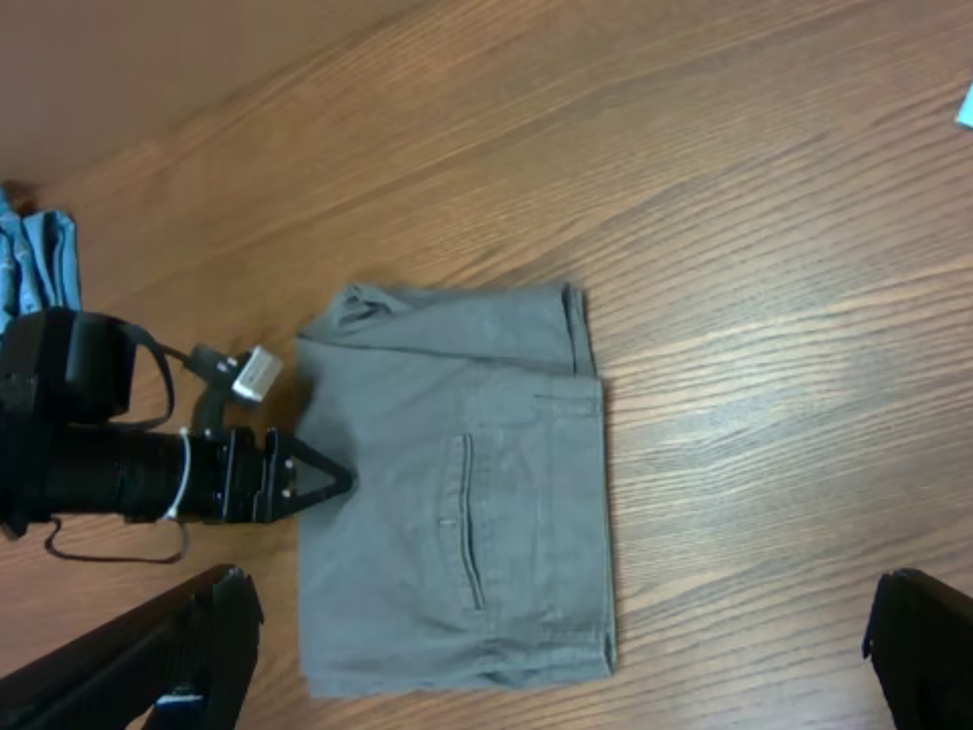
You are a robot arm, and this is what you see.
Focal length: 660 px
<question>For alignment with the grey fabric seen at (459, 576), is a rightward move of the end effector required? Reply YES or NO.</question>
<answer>NO</answer>
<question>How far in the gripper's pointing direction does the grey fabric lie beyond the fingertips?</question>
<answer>approximately 0.303 m</answer>
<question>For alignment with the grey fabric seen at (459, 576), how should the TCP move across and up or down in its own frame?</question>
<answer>0.079 m to the left; 0.274 m down</answer>
